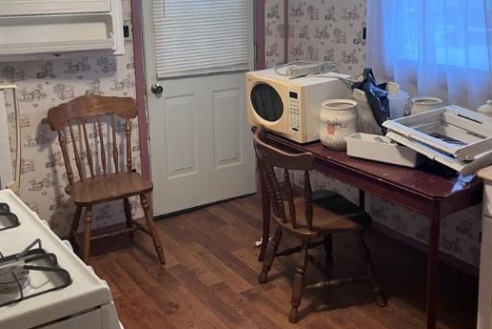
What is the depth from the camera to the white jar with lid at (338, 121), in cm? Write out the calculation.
Edges: (338, 99), (338, 150)
True size across the line of sight ≈ 24.3 cm
Size in the image = 150 − 99 = 51 px
Focal length ≈ 590 px
Depth = focal length × true size ÷ size in the image = 590 × 24.3 ÷ 51 = 281.1 cm
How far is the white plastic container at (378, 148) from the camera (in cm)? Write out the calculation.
Edges: (345, 142), (419, 156)
True size across the line of sight ≈ 33.1 cm
Size in the image = √((419 − 345)² + (156 − 142)²) = 75 px
Depth = focal length × true size ÷ size in the image = 590 × 33.1 ÷ 75 = 260.4 cm
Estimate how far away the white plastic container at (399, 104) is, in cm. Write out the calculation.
Edges: (398, 90), (398, 118)
True size across the line of sight ≈ 14.0 cm
Size in the image = 118 − 90 = 28 px
Depth = focal length × true size ÷ size in the image = 590 × 14.0 ÷ 28 = 295.0 cm
